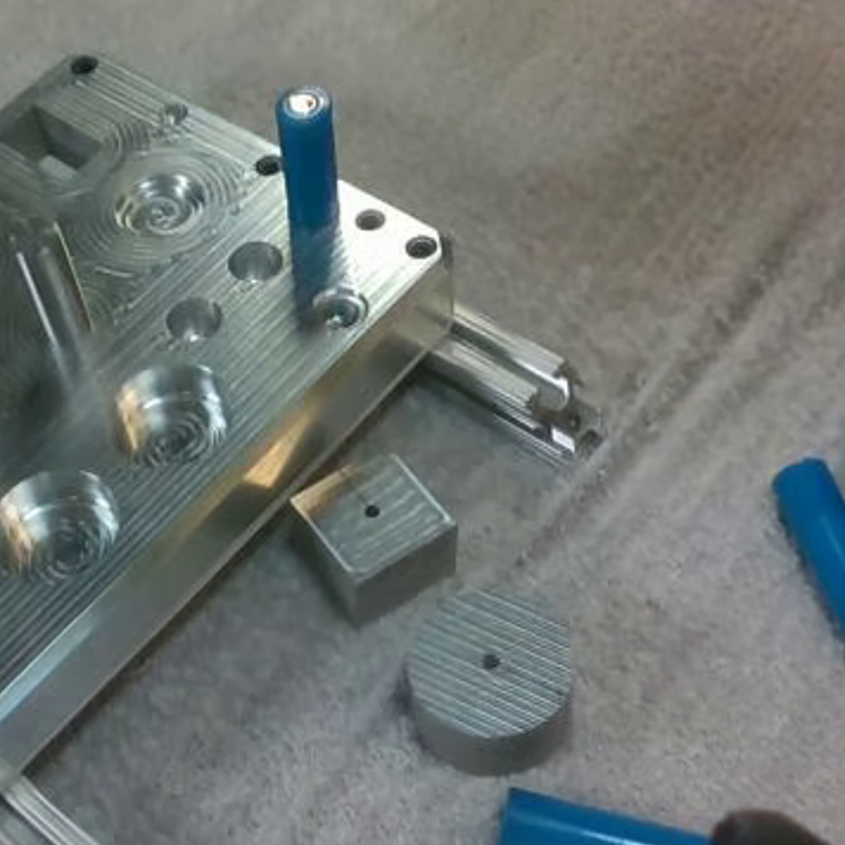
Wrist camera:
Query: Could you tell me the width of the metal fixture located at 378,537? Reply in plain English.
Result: For the metal fixture located at 378,537, the width is 4.4 centimetres.
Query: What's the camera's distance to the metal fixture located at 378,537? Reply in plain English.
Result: From where the picture was taken, the metal fixture located at 378,537 is about 45.7 centimetres away.
